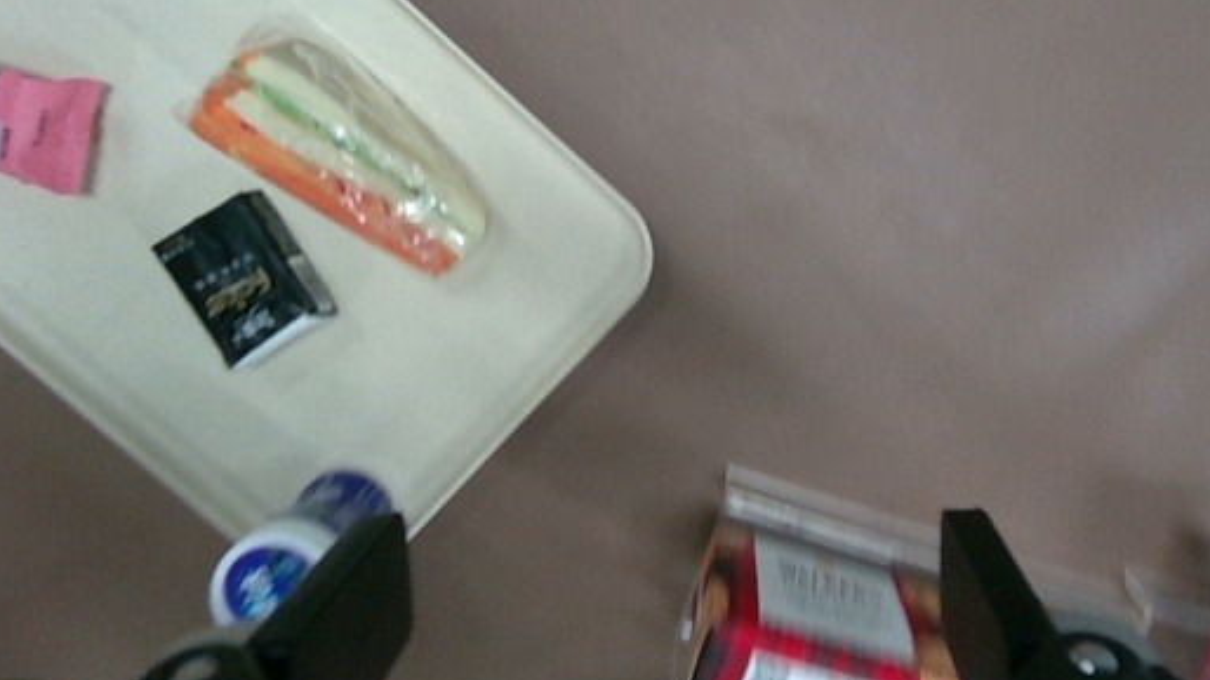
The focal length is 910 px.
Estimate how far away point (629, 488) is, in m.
0.482
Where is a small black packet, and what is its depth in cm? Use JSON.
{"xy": [236, 260], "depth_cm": 43.5}
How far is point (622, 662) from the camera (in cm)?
49.0
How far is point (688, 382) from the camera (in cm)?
47.9
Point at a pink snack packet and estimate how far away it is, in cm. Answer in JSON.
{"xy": [36, 123], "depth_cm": 42.2}
